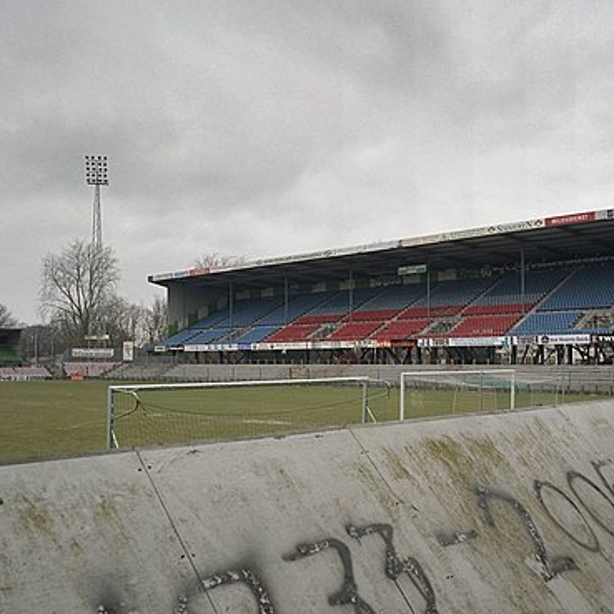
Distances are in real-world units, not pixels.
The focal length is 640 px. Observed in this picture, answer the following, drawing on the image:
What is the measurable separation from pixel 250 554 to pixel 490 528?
1218 millimetres

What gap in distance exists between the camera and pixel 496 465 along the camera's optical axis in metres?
3.21

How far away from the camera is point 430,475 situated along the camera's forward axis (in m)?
2.90

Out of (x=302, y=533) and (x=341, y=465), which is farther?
(x=341, y=465)

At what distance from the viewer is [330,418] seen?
16.4 meters

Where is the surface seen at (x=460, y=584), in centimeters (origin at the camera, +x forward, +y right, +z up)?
(241, 60, -109)

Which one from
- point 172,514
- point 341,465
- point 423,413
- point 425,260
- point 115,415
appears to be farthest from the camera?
point 425,260

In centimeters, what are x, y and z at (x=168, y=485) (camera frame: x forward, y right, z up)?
(225, -47, -62)

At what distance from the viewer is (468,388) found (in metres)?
16.9

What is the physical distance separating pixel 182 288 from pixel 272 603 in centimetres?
5910

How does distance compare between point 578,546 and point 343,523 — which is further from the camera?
point 578,546

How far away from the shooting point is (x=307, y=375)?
3935 cm

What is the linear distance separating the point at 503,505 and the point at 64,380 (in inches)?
2165

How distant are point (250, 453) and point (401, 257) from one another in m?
42.0

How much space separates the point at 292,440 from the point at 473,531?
90cm

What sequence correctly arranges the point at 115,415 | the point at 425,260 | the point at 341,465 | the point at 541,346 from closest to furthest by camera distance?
the point at 341,465 → the point at 115,415 → the point at 541,346 → the point at 425,260

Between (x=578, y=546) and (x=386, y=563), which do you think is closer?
(x=386, y=563)

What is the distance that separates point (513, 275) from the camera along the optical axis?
141 feet

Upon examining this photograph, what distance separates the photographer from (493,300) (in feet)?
135

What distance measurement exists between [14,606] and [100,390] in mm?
37160

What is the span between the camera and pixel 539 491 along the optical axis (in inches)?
126

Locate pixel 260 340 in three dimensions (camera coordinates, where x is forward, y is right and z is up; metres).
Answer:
(48.83, -3.39, -2.57)

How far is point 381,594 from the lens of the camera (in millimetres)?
2189
